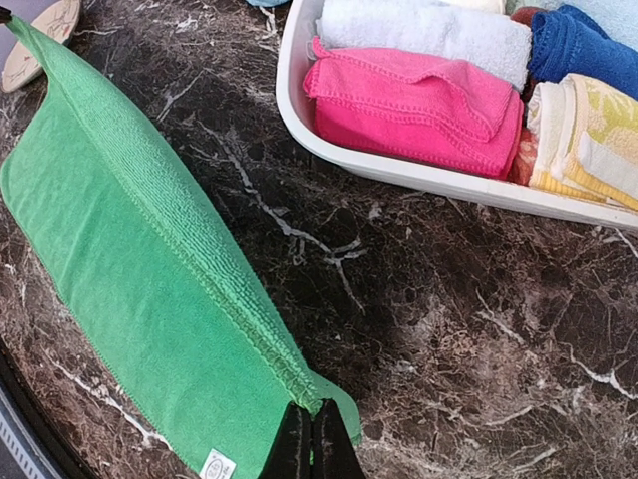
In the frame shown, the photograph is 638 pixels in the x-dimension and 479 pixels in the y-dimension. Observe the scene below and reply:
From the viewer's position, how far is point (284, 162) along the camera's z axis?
28.4 centimetres

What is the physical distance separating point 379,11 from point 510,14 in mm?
138

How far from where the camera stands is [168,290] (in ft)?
0.889

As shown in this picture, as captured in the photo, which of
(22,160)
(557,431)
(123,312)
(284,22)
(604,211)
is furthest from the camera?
(22,160)

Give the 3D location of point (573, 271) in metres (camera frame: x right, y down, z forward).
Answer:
(0.214, 0.027, 0.234)

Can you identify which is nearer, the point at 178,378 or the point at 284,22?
the point at 178,378

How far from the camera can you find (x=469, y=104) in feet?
0.644

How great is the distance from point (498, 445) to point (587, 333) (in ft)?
0.390

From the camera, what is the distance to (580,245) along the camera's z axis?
237 mm

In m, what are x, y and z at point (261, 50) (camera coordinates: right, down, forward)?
(-0.058, -0.193, 0.313)

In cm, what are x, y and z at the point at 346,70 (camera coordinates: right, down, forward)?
(2.0, -11.7, 22.0)

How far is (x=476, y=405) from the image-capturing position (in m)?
0.226

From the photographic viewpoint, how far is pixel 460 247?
0.252m

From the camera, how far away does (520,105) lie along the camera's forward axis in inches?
8.18

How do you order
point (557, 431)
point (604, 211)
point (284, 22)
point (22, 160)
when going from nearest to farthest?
point (604, 211) → point (557, 431) → point (284, 22) → point (22, 160)

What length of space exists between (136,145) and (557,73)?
0.861 feet

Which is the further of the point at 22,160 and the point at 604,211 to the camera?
the point at 22,160

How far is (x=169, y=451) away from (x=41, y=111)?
1.526 ft

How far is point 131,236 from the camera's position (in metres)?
0.286

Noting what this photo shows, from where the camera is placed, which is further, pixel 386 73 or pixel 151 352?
pixel 151 352

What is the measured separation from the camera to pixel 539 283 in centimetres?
23.7

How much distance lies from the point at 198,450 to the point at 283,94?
11.26 inches

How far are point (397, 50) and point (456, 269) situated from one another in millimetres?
170
